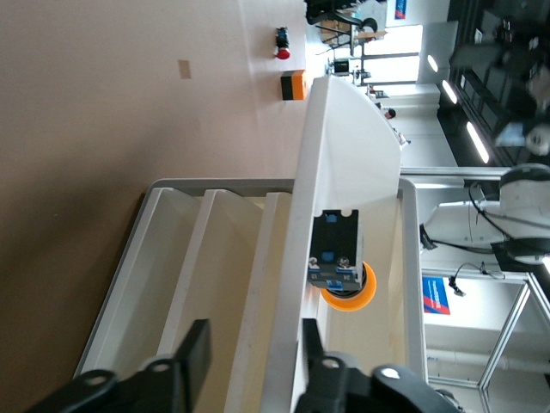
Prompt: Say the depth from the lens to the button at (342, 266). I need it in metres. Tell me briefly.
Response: Depth: 0.191 meters.

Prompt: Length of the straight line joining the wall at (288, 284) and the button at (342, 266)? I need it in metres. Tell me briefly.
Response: Around 0.045 meters, point to point.

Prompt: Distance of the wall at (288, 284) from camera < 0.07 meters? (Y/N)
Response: N

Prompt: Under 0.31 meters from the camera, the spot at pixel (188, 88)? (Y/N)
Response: N

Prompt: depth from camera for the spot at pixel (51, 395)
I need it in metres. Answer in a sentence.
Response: I'd say 0.100 meters.

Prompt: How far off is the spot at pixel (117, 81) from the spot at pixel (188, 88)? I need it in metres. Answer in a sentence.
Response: I get 0.146 meters.

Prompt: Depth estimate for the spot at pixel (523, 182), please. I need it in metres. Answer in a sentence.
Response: The depth is 0.578 meters.

